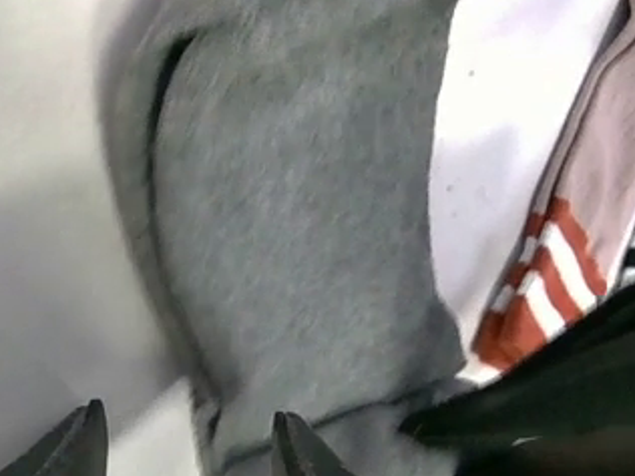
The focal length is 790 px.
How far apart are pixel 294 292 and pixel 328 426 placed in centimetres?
4.4

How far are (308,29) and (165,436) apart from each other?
0.09 m

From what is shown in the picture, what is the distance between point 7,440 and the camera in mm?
131

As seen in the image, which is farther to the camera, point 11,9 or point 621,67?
point 621,67

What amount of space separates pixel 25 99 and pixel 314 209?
0.07 meters

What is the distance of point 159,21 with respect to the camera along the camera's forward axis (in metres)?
0.13

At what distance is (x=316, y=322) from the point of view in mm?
186

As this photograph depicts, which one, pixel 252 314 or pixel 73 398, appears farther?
pixel 252 314

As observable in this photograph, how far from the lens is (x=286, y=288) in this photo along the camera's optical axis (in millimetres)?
174

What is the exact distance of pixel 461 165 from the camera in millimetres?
236

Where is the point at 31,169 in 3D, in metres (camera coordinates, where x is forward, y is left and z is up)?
(0.124, 0.046, 0.011)

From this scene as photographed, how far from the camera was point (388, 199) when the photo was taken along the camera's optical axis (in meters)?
0.20

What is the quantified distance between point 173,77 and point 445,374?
0.14 metres

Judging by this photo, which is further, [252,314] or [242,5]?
[252,314]

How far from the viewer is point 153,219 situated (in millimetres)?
145

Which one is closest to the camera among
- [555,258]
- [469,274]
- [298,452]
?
[298,452]

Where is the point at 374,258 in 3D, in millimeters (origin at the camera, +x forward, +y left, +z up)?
(200, -14, -5)

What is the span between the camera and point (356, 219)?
190 millimetres

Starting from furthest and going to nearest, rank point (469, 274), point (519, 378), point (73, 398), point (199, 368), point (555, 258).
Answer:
1. point (555, 258)
2. point (469, 274)
3. point (519, 378)
4. point (199, 368)
5. point (73, 398)

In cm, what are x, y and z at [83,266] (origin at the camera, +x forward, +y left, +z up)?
(13.7, 4.2, -0.5)

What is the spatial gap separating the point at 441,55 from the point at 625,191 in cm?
16.8

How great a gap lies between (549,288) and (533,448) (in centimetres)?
9.4

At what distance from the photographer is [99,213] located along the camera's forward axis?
0.451ft
